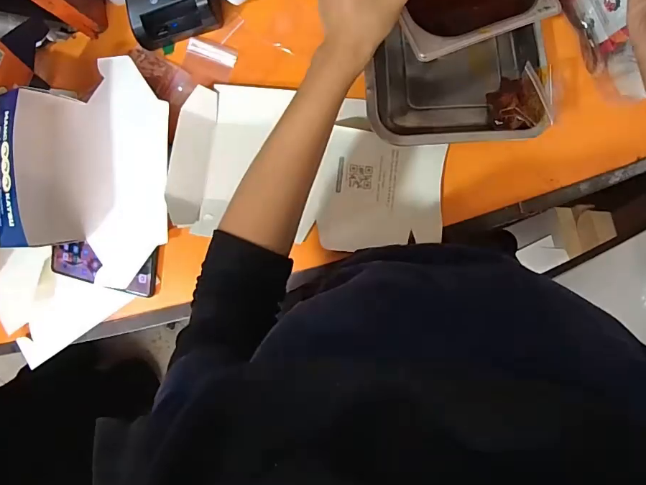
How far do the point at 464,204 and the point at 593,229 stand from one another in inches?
25.90

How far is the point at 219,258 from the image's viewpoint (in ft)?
1.144

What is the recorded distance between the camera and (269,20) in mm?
510

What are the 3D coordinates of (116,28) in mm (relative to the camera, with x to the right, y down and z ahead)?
(-306, -284, 523)

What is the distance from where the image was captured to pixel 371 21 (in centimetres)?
31.2

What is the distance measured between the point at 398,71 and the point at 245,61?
0.192m

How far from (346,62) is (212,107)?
0.243 m

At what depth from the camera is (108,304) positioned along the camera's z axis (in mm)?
531

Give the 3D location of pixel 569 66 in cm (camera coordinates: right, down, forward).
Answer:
(31.1, -22.2, 46.8)

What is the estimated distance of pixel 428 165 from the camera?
49.8 cm

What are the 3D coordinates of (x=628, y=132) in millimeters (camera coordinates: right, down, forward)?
(405, -139, 475)

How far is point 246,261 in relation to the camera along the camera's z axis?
1.149 feet

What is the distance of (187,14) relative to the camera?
0.475 metres

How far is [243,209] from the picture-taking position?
1.128 ft

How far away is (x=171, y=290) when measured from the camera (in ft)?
1.747
